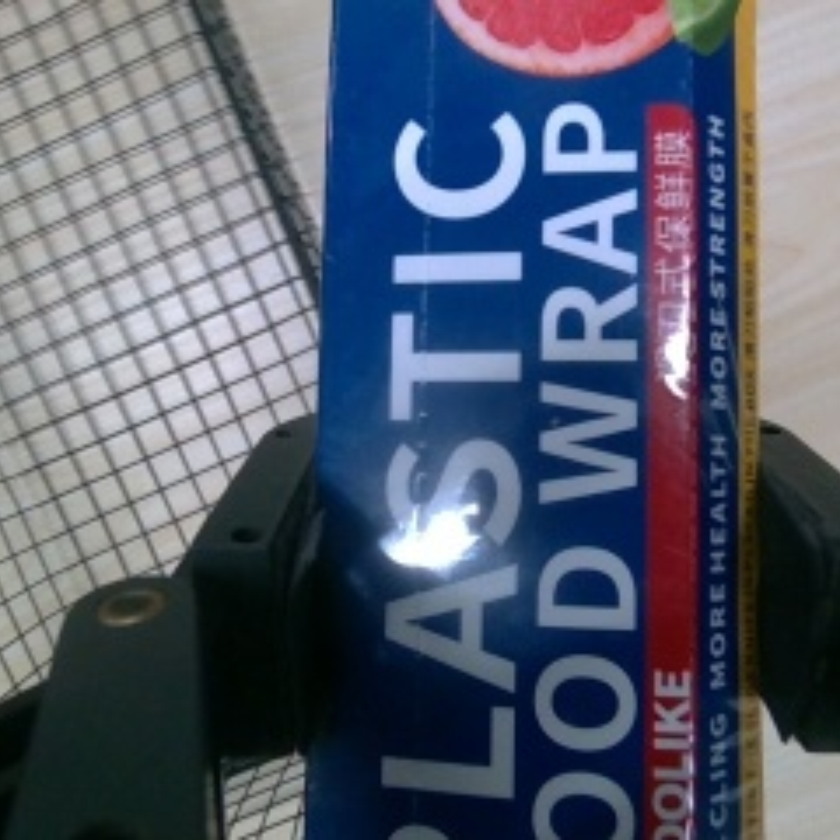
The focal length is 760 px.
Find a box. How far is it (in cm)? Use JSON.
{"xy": [537, 344], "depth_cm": 8.0}
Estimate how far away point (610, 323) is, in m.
0.079
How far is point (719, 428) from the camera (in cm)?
7.8
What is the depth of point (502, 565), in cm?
8.0
